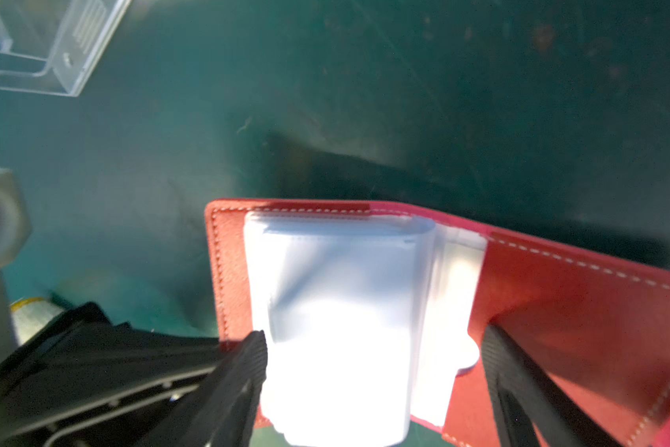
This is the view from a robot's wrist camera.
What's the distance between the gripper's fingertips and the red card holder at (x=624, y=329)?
7.6 centimetres
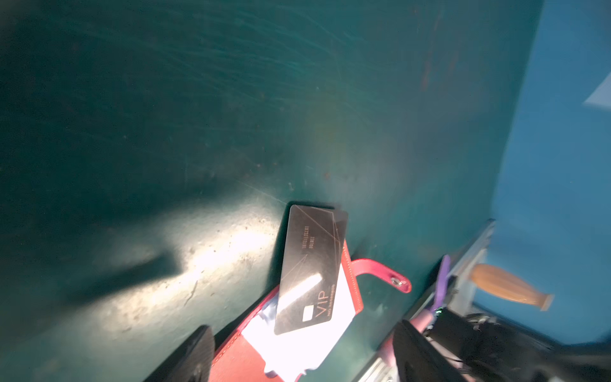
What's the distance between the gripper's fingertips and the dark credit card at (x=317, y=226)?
6.7 centimetres
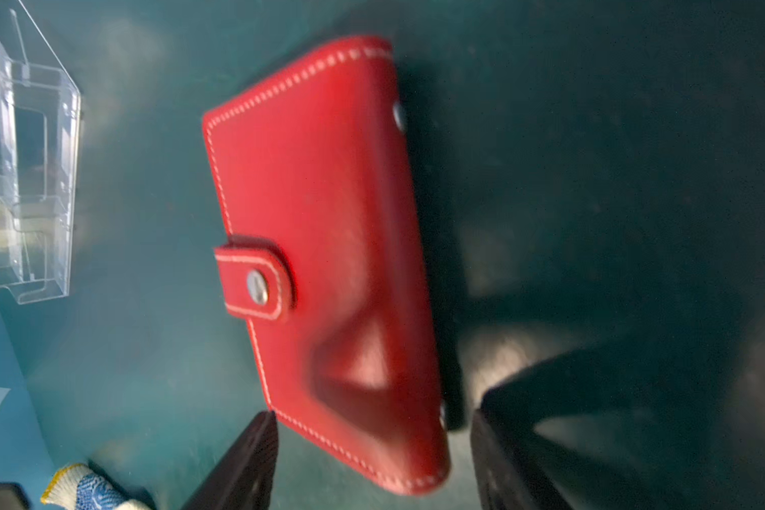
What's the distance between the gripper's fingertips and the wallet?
4.9 centimetres
